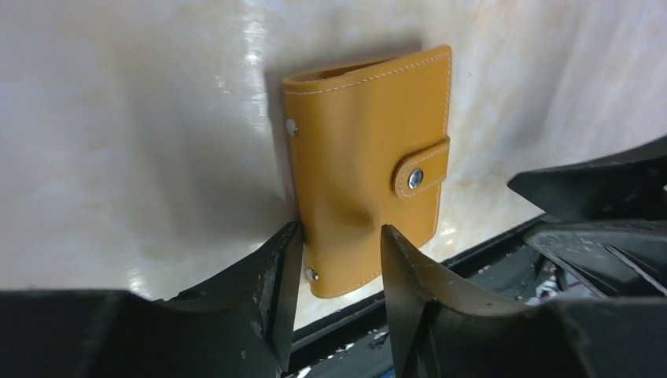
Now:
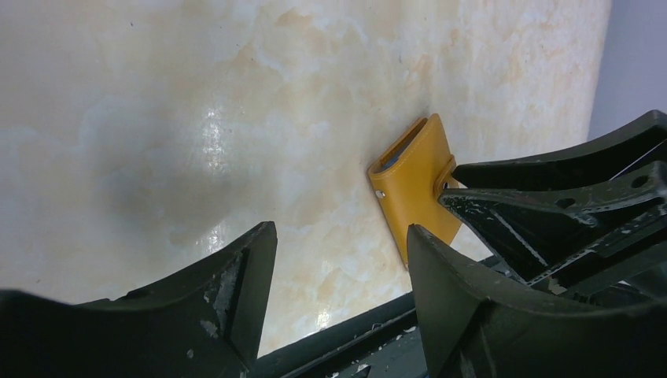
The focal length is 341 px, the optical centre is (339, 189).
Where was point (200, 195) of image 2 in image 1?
[175, 199]
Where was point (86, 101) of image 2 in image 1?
out of view
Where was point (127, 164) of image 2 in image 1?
[61, 175]
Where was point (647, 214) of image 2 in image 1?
out of view
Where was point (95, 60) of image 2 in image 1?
out of view
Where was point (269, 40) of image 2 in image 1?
out of view
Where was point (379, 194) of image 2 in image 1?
moved
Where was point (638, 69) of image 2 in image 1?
out of view
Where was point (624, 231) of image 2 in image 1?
out of view
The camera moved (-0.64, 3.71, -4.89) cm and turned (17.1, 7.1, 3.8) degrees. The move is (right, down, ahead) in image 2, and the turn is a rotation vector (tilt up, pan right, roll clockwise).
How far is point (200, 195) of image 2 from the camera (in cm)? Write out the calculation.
Same point in image 1: (175, 199)
Lens distortion: small
Without the rotation = (175, 199) rotated by (-17.1, -7.1, -3.8) degrees = (111, 324)
Disparity in y = 324 − 195 = 129 px
Pixels from centre = 324 − 189 = 135 px
Depth = (focal length × move down − pixels from centre × move ahead) ÷ disparity = (341 × 3.71 − 135 × (-4.89)) ÷ 129 = (1265.11 − (-660.15)) ÷ 129 = 1925.26 ÷ 129 = 14.9 cm
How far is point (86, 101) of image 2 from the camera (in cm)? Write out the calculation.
Same point in image 1: out of view, so can't triangulate
Estimated depth ≈ 11.6 cm
